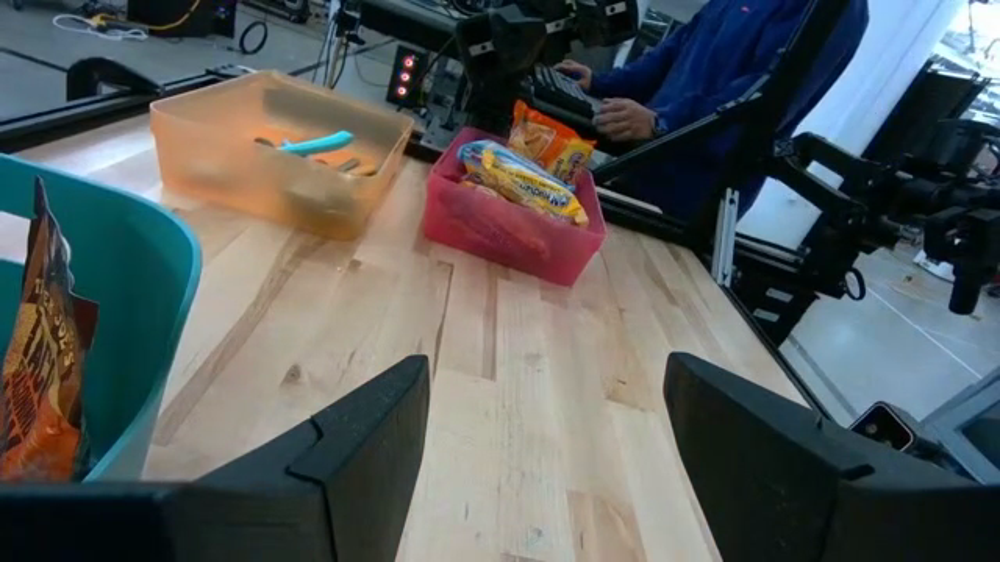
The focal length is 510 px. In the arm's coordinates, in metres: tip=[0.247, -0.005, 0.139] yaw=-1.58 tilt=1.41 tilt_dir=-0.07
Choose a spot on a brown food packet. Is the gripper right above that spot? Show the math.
Brown food packet: pixel (42, 444)
Going straight down, the gripper lands: below the image
Error right in the image ~ -0.124 m
Error up in the image ~ 0.018 m
Image right, in the arm's axes = (cos(yaw), sin(yaw)) = (cos(-1.58), sin(-1.58)) = (-0.009, -1.000)
Image up, in the arm's axes = (-sin(yaw), cos(yaw)) = (1.000, -0.009)
Move = error right * image right + error up * image up = -0.124 * (-0.009, -1.000) + 0.018 * (1.000, -0.009) = (0.019, 0.124) m
New position = tip + move = (0.247, -0.005) + (0.019, 0.124) = (0.266, 0.119) m
Distance to move = sqrt(0.019**2 + 0.124**2) = 0.125 m
Lined up (within 0.02 m)? 0.125 >= 0.02, so no
